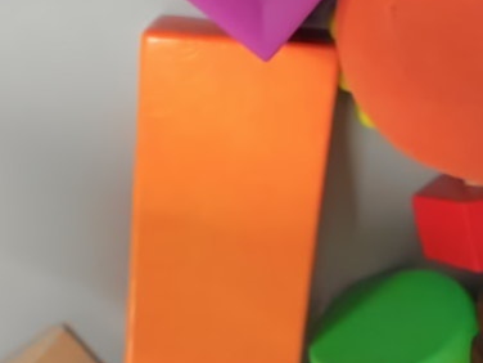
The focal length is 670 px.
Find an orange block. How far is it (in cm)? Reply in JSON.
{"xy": [234, 126], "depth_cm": 14.9}
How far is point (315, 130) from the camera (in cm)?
14.8
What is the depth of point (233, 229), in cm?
15.5
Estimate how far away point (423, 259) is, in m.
0.179
